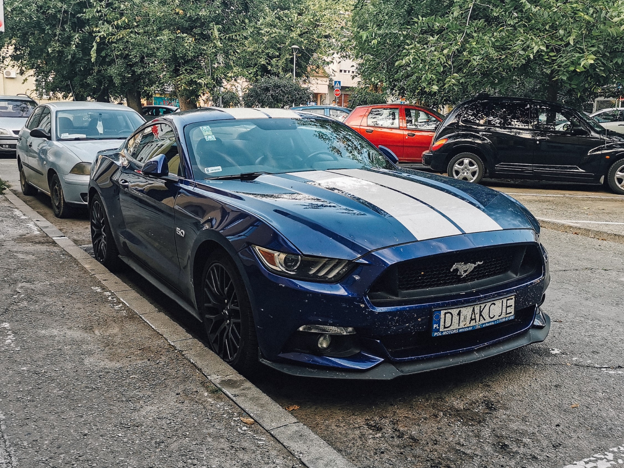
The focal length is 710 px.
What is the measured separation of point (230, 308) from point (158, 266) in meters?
1.26

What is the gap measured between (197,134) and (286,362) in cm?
208

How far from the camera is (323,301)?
348 centimetres

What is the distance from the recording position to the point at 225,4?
79.0 ft

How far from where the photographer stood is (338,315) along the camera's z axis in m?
3.48

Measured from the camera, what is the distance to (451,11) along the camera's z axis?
13.7 m

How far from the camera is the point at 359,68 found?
17.7m

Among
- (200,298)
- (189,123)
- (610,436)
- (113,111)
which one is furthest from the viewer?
(113,111)

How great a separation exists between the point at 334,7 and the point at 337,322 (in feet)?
103

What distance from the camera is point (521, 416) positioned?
11.8ft

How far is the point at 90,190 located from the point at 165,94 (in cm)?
2028

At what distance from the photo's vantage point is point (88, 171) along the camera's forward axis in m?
9.12

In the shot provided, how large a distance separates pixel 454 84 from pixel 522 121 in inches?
60.2

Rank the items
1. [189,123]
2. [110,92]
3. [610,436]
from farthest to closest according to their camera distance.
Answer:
[110,92], [189,123], [610,436]

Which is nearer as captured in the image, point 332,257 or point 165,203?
point 332,257

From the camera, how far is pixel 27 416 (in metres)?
3.53

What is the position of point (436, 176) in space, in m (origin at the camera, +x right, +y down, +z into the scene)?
(0.87, -0.40, 4.96)

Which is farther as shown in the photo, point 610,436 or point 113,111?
point 113,111

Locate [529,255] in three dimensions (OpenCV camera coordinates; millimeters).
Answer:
(1271, 124, 4115)

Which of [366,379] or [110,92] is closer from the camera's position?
[366,379]

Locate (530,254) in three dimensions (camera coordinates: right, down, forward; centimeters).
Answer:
(127, 12, 411)

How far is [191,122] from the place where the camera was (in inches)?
207

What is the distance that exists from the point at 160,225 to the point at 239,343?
1389mm
